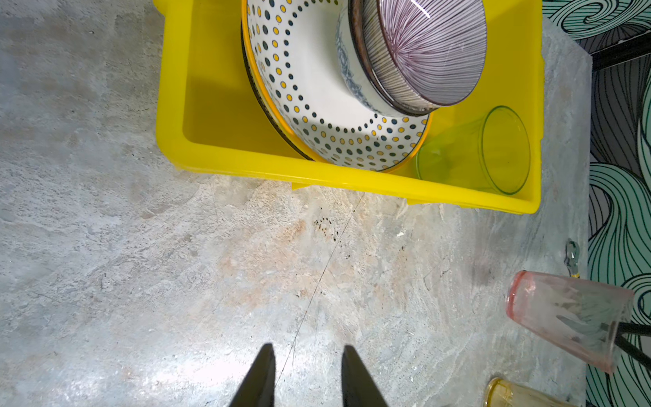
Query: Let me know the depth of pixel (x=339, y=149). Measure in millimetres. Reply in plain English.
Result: Maybe 245 mm.
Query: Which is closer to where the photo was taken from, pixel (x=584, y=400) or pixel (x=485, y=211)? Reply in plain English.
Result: Looks like pixel (x=485, y=211).
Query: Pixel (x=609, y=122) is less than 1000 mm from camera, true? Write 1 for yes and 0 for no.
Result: 1
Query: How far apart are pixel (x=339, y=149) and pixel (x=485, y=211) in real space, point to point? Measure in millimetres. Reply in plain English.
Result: Roughly 297 mm in a straight line.
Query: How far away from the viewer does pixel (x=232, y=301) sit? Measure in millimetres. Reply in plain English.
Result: Approximately 230 mm.
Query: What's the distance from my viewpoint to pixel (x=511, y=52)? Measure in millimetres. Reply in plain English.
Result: Its depth is about 329 mm.
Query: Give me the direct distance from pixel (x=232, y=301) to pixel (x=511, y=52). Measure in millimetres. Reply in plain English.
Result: Around 402 mm.
